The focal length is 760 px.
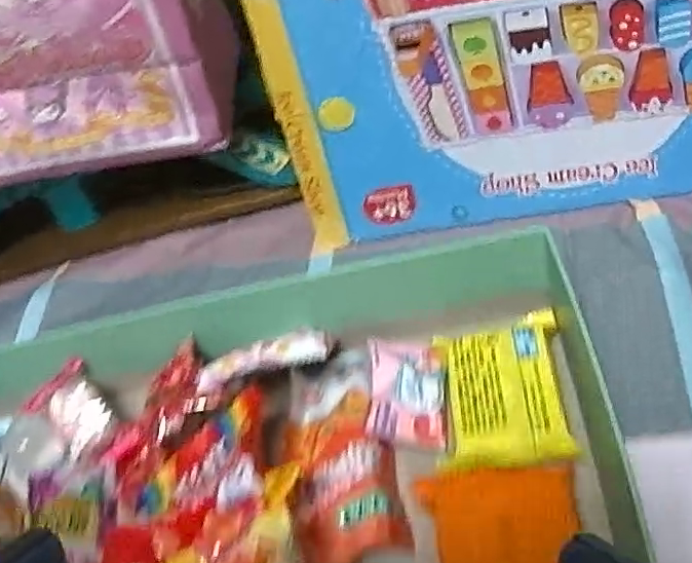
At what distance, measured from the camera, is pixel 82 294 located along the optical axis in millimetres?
525

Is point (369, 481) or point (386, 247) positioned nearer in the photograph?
point (369, 481)

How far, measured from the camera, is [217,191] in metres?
0.551

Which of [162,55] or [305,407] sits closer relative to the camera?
[305,407]

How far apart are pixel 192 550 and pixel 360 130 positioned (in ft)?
0.846

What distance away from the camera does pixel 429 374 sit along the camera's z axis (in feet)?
1.233

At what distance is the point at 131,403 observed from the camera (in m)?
0.421

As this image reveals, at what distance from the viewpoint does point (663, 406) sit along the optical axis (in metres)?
0.338

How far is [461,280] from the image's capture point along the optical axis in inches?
15.27

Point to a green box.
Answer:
[589,381]

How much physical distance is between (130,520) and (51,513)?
43 millimetres

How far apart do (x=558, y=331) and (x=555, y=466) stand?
86mm

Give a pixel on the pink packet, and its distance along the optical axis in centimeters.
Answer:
[411, 389], 36.4 centimeters

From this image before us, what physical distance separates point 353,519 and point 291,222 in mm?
256

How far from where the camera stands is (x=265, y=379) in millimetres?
410

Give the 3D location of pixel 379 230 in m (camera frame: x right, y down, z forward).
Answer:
(0.022, -0.033, 0.491)

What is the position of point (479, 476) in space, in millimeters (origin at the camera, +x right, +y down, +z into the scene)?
(58, 82, 316)

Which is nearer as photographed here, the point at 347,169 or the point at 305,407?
the point at 305,407

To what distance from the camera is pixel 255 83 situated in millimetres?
563
